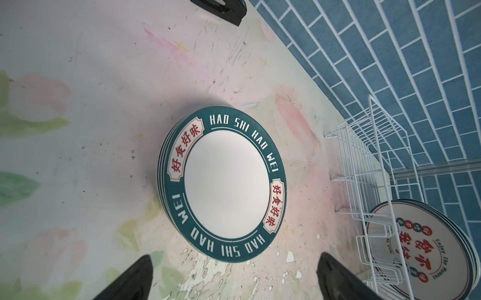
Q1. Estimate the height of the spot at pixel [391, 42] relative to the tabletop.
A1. 16.3 cm.

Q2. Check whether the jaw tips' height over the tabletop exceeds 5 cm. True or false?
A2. True.

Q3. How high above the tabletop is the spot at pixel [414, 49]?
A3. 19.0 cm.

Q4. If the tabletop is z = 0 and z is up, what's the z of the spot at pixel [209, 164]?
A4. 1.7 cm.

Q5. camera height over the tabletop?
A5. 21.2 cm.

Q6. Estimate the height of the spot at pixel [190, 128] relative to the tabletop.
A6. 3.7 cm.

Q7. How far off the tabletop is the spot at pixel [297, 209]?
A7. 0.0 cm.

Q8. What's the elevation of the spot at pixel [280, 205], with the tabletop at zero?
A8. 3.9 cm.

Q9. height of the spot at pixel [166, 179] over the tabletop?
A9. 4.0 cm.

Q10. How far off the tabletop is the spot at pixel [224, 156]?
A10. 1.7 cm.

